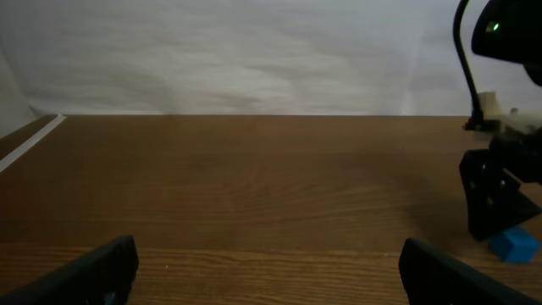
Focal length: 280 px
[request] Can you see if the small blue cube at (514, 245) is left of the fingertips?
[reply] no
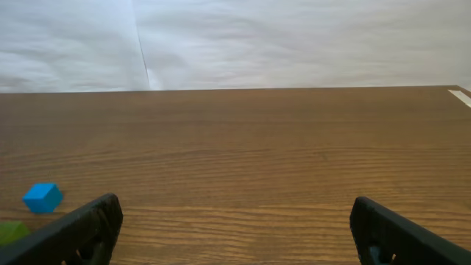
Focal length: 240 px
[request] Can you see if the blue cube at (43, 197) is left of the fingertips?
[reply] yes
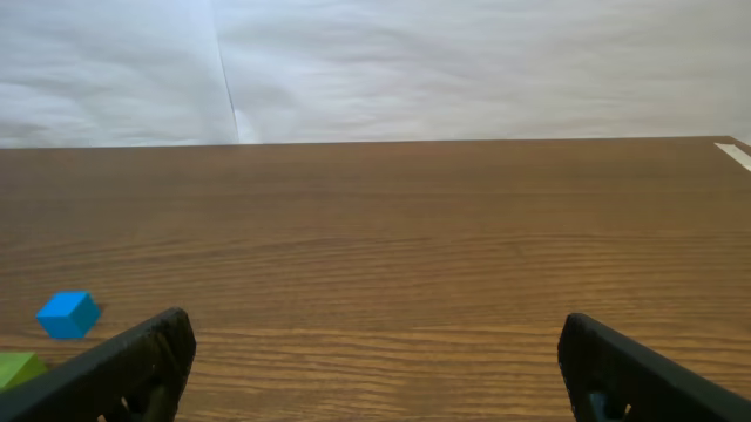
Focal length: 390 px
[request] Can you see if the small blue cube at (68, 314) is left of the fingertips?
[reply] yes
